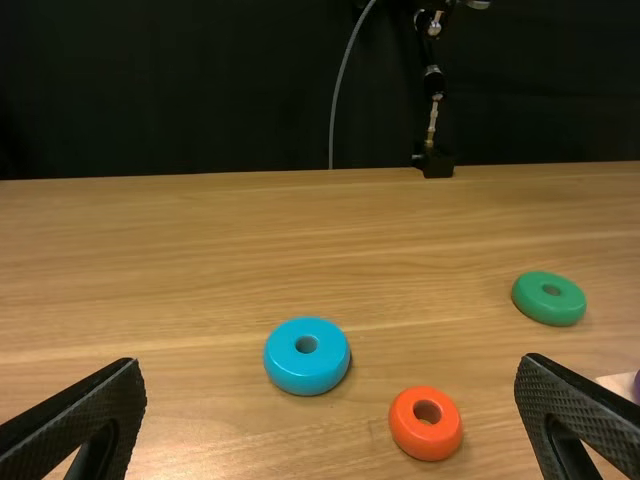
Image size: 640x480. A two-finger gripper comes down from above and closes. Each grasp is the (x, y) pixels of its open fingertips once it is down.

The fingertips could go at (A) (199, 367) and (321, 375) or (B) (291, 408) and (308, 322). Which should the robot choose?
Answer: B

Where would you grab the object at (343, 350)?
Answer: [[250, 361], [363, 361]]

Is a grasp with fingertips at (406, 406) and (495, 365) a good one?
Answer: No

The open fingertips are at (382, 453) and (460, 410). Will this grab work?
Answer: Yes

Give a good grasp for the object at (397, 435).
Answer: [[371, 411], [478, 454]]

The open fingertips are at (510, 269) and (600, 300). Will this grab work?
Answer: No

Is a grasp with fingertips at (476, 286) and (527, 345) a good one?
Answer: No

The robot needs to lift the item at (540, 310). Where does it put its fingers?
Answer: [[500, 286], [595, 323]]

